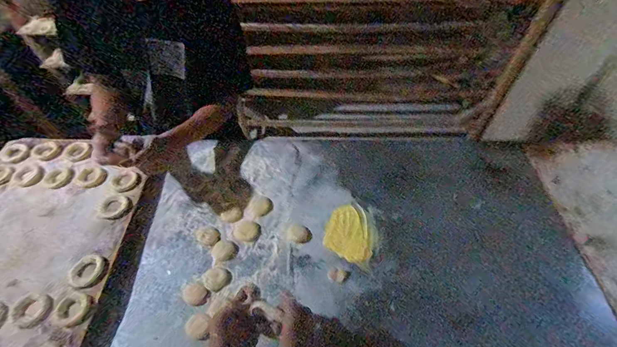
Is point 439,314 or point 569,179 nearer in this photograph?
point 439,314

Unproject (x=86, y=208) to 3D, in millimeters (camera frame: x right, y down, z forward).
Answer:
(-545, 86, 767)

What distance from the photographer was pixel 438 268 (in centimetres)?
64.5

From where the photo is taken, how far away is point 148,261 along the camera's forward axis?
70.9 cm

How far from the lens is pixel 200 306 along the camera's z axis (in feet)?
2.121

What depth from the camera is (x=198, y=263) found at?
702 millimetres

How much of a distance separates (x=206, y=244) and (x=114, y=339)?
243 millimetres

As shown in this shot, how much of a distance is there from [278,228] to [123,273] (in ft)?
1.142

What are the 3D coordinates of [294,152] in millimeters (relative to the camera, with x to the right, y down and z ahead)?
(-38, -58, 887)

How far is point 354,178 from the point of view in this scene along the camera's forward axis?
826mm

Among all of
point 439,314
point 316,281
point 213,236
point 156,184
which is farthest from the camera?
point 156,184

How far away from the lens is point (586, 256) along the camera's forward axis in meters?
0.673

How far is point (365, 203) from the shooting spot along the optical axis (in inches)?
30.47

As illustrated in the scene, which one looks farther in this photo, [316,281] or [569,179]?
[569,179]

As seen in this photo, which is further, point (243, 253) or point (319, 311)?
point (243, 253)

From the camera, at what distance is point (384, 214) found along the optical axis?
75.1 cm

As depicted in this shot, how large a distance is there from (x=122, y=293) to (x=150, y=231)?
145mm

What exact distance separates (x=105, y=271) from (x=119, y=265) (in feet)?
0.092

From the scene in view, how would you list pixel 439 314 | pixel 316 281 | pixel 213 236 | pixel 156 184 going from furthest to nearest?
pixel 156 184 → pixel 213 236 → pixel 316 281 → pixel 439 314

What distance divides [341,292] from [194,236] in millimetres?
364

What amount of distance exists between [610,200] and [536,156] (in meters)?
0.195

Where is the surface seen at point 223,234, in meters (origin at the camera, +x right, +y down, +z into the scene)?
(-0.200, 0.143, 0.740)

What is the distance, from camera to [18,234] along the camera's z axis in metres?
0.744
